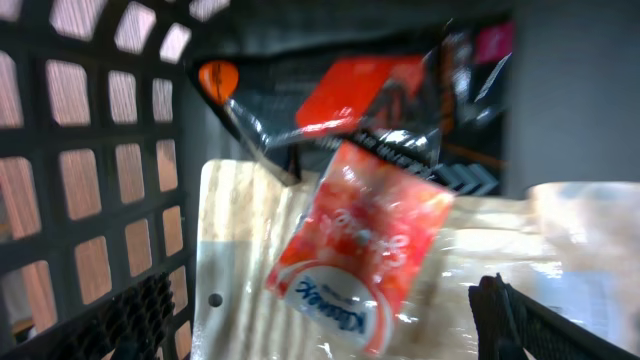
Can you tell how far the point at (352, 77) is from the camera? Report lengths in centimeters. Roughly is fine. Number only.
14
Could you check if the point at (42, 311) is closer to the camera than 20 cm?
Yep
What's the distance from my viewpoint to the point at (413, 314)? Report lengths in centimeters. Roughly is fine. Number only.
15
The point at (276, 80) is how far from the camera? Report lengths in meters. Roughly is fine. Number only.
0.14
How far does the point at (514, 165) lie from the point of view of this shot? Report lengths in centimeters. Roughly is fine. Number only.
16
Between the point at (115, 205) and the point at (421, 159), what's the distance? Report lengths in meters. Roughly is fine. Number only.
0.14
